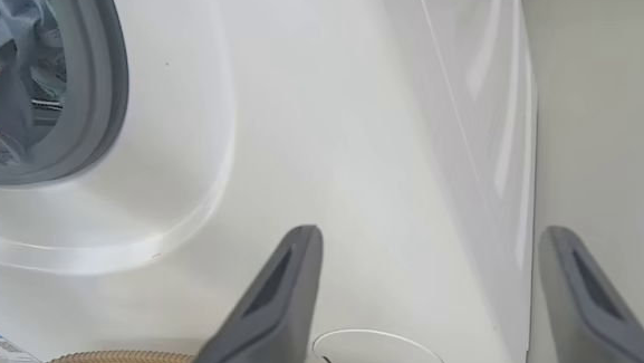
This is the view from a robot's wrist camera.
- Between the surface at column 349, row 59 and the surface at column 37, row 233, what's the distance?
1: 603 millimetres 2: 315 millimetres
- 2
- Quick one: the surface at column 37, row 233 or the surface at column 426, row 344, which is farther out from the camera?
1: the surface at column 37, row 233 2: the surface at column 426, row 344
- 1
- Is it the surface at column 339, row 254 or the surface at column 349, row 59 that's closer to the camera?
1: the surface at column 349, row 59 2: the surface at column 339, row 254
- 1
- Depth to the surface at column 208, row 173, please.
1: 179 millimetres 2: 557 millimetres 3: 316 millimetres
- 3
- The surface at column 16, row 53 — depth?
1: 344 millimetres 2: 610 millimetres
- 1
- Guess how far the surface at column 160, row 57 is from the lens.
1: 276 millimetres 2: 142 millimetres
- 1
- What is the Euclidean distance between the surface at column 160, row 57 and the surface at column 426, row 344?
1: 248 millimetres 2: 501 millimetres
- 1
- Between the surface at column 16, row 53 and the surface at column 339, row 254, how far is it?
1: 221 millimetres 2: 113 millimetres 3: 58 millimetres
- 1
